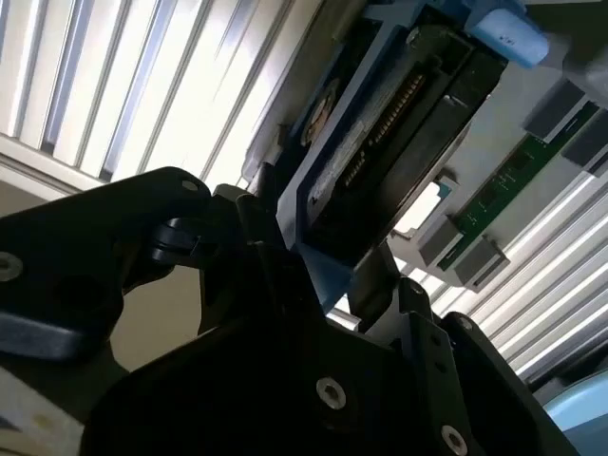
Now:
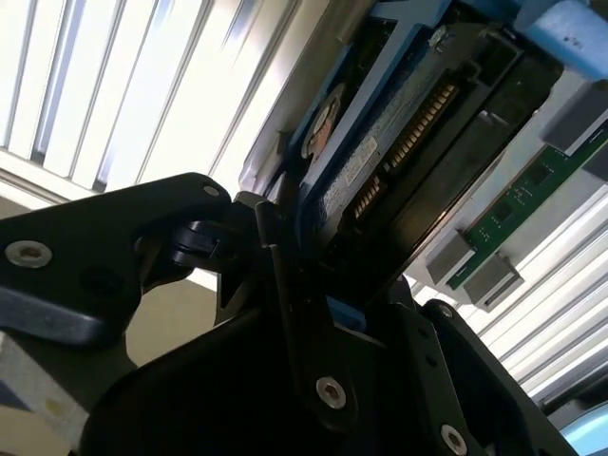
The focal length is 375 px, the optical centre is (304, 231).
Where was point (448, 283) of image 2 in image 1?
[439, 265]
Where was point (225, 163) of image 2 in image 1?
[225, 153]
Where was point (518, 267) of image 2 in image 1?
[504, 249]
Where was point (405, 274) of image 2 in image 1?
[397, 257]
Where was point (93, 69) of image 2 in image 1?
[100, 65]
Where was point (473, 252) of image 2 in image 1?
[461, 235]
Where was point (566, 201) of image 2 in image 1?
[548, 186]
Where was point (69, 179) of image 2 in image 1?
[77, 168]
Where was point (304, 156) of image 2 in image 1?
[303, 144]
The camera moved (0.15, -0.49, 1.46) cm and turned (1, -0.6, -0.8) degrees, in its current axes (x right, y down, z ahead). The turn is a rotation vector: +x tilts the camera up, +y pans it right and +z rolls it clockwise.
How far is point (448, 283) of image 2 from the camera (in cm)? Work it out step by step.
In image 1: (439, 265)
Lens distortion: small
With the camera's turn undone = (439, 265) rotated by (-1, 0.6, 0.8) degrees = (443, 274)
Disparity in y = 274 − 283 = -9 px, too small to triangulate
Depth ≈ 25.5 cm
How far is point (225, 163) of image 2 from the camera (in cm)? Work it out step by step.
In image 1: (225, 153)
Lens distortion: small
With the camera's turn undone = (225, 153) rotated by (-1, 0.6, 0.8) degrees = (230, 159)
Disparity in x = 230 − 225 = 5 px, too small to triangulate
Depth ≈ 24.3 cm
